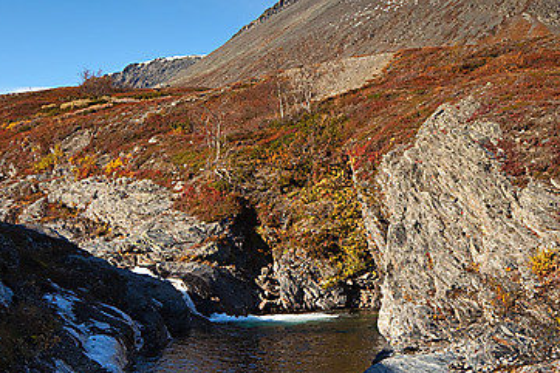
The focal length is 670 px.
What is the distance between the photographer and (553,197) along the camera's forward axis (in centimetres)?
3755

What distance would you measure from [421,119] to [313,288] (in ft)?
57.3

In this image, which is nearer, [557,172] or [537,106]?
[557,172]

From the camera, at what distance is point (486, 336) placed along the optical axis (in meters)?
30.3

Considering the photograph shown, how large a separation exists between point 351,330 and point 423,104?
25.2m

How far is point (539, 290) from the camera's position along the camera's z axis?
107 feet

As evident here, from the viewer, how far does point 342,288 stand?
58.2 m

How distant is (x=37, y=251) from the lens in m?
43.5

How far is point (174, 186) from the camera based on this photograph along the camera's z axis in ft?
244

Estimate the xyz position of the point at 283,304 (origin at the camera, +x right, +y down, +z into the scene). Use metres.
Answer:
(0.45, 10.53, 59.22)

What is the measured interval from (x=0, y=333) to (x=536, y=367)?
21.4m

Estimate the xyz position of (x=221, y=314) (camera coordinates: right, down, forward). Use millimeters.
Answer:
(-4735, 10846, 56273)

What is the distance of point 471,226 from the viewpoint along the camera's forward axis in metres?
40.6

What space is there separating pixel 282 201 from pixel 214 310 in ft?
50.9

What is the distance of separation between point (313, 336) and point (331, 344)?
10.9 ft

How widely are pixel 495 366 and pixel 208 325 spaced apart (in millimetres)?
27671

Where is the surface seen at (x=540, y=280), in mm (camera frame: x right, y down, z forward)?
(13488, 4872, 33162)

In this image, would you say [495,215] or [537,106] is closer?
[495,215]

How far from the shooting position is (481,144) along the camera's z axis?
45782 millimetres

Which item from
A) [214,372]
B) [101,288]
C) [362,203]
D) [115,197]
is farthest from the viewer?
[115,197]

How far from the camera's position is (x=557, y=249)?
1353 inches

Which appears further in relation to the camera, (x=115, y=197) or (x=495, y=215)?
(x=115, y=197)

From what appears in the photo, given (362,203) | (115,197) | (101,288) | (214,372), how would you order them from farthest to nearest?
(115,197), (362,203), (101,288), (214,372)
